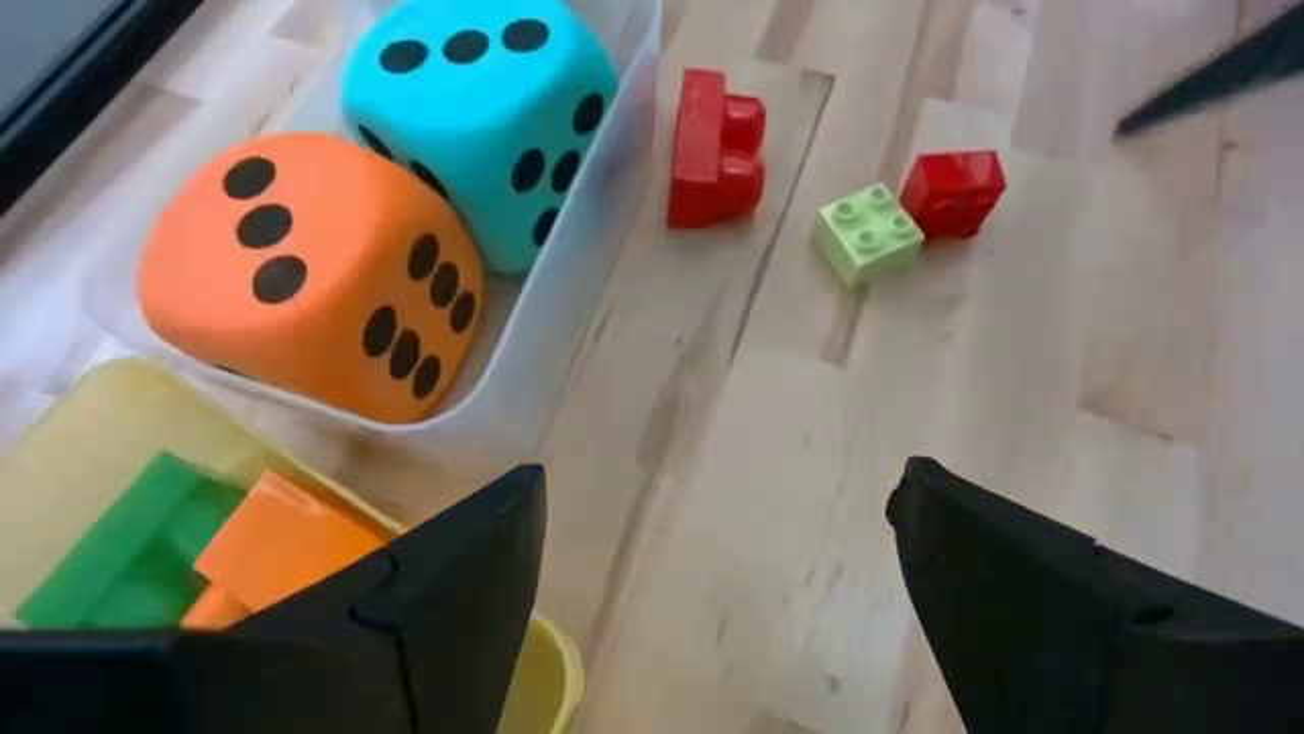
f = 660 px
Operator: What's the range from the camera to the green block at (x=868, y=229)?
[A] 0.16 meters
[B] 0.44 meters
[C] 0.26 meters
[D] 0.10 meters
Robot: C
Operator: Could you estimate how far the small red block at (x=954, y=188) is from the camera?
[A] 0.03 meters
[B] 0.26 meters
[C] 0.06 meters
[D] 0.12 meters
Robot: B
Operator: Can you see whether the larger red block at (x=712, y=149) or the teal die at (x=475, y=92) is farther from the camera?
[A] the teal die
[B] the larger red block
Robot: B
Operator: Tell me if the green block at (x=868, y=229) is wider than 0.084 meters.
[A] No
[B] Yes
Robot: A
Operator: distance camera the orange die at (x=318, y=276)
[A] 0.19 meters
[B] 0.11 meters
Robot: A
